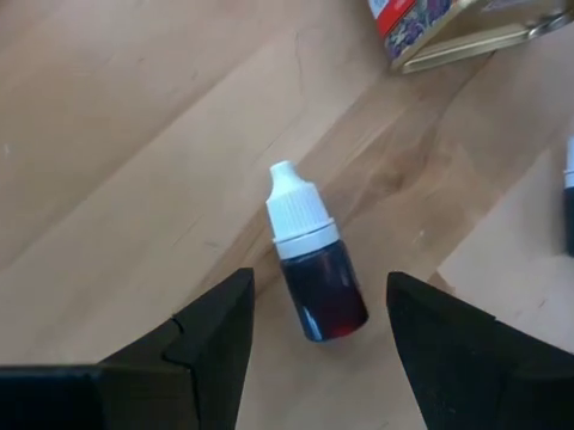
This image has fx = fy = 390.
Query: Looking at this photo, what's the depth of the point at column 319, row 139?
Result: Roughly 11.9 cm.
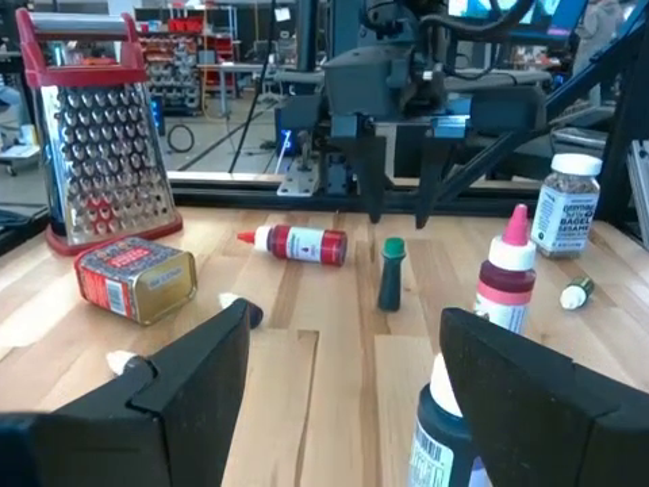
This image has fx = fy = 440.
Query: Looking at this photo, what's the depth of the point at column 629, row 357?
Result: Roughly 33.4 cm.
